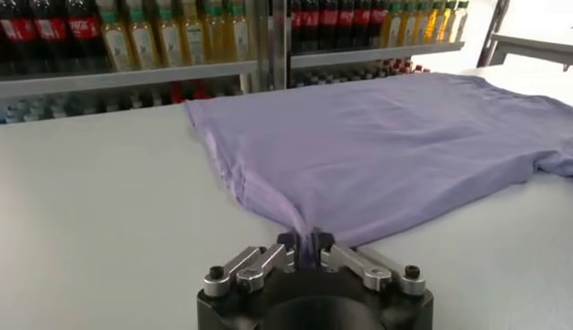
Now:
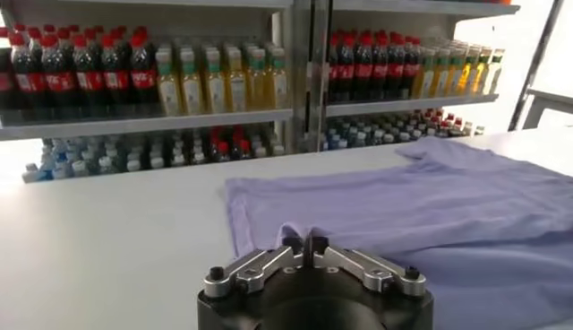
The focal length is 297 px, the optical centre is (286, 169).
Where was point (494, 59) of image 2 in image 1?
[460, 5]
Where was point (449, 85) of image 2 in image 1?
[417, 33]
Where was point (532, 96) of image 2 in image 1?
[495, 42]
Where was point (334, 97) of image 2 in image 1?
[299, 47]
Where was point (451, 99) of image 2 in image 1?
[419, 48]
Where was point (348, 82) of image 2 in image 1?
[314, 29]
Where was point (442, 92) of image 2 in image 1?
[410, 41]
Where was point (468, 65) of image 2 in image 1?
[435, 12]
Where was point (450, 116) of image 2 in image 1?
[418, 67]
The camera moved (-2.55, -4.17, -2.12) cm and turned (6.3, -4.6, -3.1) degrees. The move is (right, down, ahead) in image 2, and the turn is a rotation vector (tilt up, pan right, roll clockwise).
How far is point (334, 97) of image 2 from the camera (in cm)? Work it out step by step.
Match in image 1: (299, 47)
Lens distortion: small
With the camera's turn undone = (299, 47) rotated by (-6.3, 4.6, 3.1) degrees = (328, 84)
Parallax in y = 84 - 97 = -13 px
Pixels from centre = 84 - 169 = -85 px
Depth = (focal length * move down - pixels from centre * move ahead) / parallax = (297 * (-4.17) - (-85) * (-2.12)) / (-13) = (-1238.49 - 180.2) / (-13) = -1418.69 / (-13) = 109.1 cm
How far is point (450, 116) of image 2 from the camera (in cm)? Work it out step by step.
Match in image 1: (418, 67)
Lens distortion: small
With the camera's turn undone = (418, 67) rotated by (-6.3, 4.6, 3.1) degrees = (448, 107)
Parallax in y = 107 - 116 = -9 px, too small to triangulate
Depth by eye ≈ 137.5 cm
